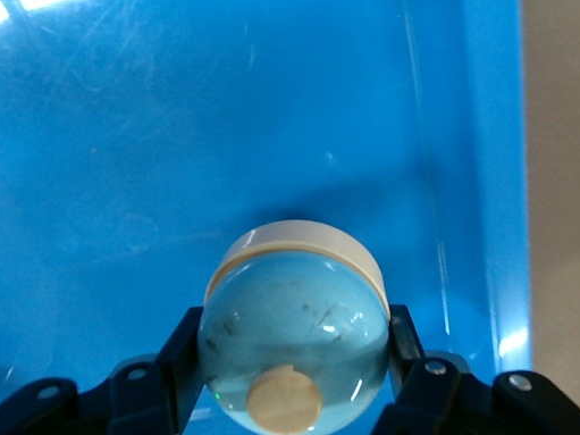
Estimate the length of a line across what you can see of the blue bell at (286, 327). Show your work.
Actual span ≈ 5.4 cm
Edge pixels: (199, 327), (388, 327)
Span in pixels = 388 - 199 = 189 px
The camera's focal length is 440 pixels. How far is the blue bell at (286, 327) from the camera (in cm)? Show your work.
Depth = focal length × actual span / span in pixels = 440 × 5.4 / 189 = 12.6 cm
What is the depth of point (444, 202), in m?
0.159
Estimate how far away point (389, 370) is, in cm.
13.8
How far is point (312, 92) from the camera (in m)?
0.147
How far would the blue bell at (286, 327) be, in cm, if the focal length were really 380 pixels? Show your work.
Depth = focal length × actual span / span in pixels = 380 × 5.4 / 189 = 10.9 cm
